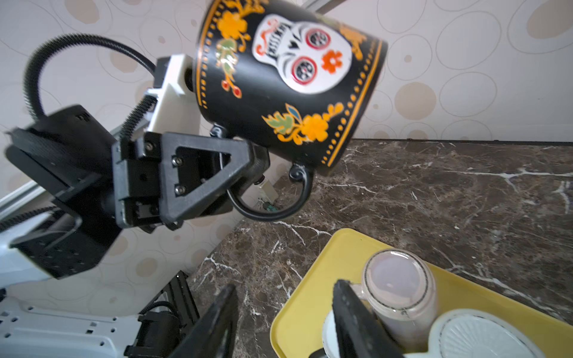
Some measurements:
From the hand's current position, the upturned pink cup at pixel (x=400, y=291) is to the right.
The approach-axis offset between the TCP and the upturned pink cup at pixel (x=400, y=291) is 4 inches.
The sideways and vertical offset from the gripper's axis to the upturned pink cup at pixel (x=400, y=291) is 5 inches to the right and 5 inches down.
